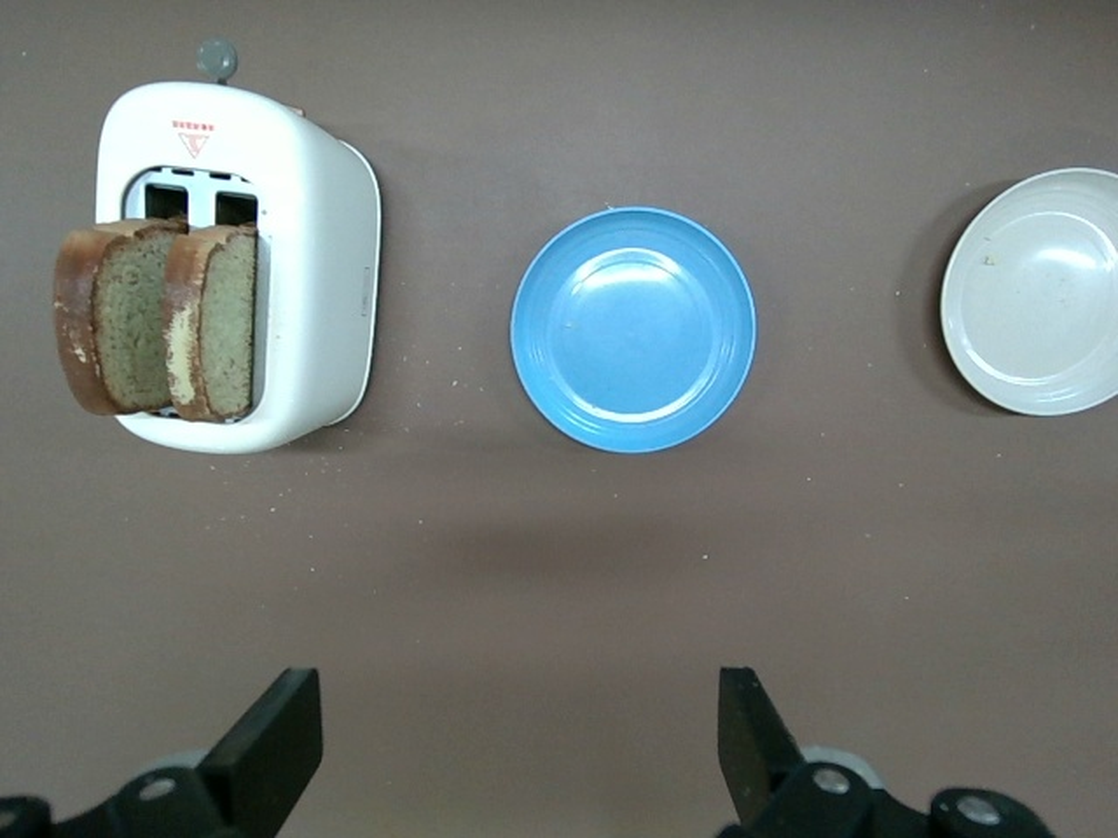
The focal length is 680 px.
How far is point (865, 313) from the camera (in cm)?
56.8
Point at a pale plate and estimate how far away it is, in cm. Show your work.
Pixel: (1031, 283)
Edge pixels: (1029, 178), (1029, 412)
Size in the image = 412 - 178 = 234 px
Physical size ~ 18.8 cm
Distance = focal length * physical size / size in the image = 680 * 18.8 / 234 = 54.6 cm
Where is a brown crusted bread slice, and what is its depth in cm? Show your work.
Pixel: (110, 262)
Edge pixels: (120, 222), (120, 412)
Size in the image = 412 - 222 = 190 px
Physical size ~ 10.2 cm
Distance = focal length * physical size / size in the image = 680 * 10.2 / 190 = 36.5 cm
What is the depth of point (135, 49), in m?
0.527
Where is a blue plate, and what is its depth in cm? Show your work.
Pixel: (634, 318)
Edge pixels: (510, 329), (755, 329)
Size in the image = 755 - 510 = 245 px
Physical size ~ 19.7 cm
Distance = focal length * physical size / size in the image = 680 * 19.7 / 245 = 54.7 cm
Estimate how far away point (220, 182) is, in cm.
39.7
